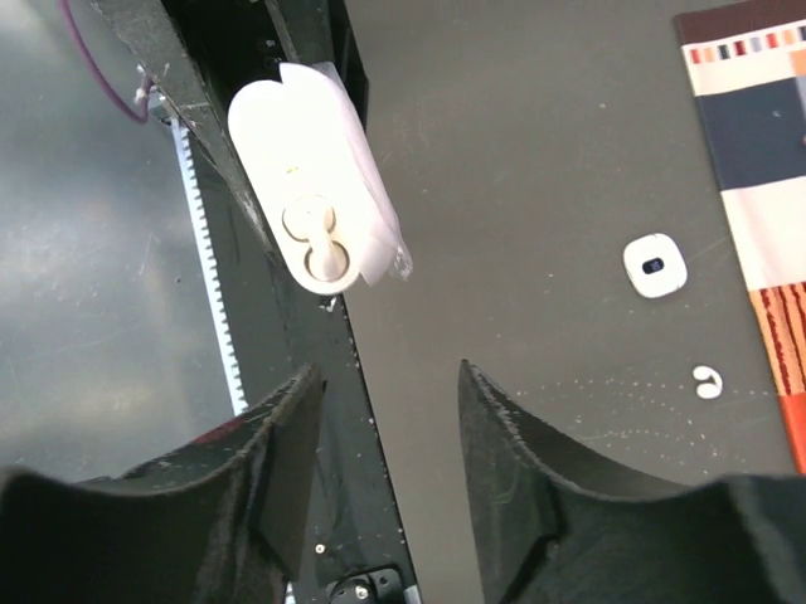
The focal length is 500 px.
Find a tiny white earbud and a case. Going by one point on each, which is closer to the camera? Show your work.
Tiny white earbud: pixel (707, 381), depth: about 42.9 cm
Case: pixel (302, 165), depth: about 14.6 cm
Comparison: 14.6 < 42.9
Closer: case
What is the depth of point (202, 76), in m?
0.15
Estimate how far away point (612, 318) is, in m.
0.44
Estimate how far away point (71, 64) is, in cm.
52.8
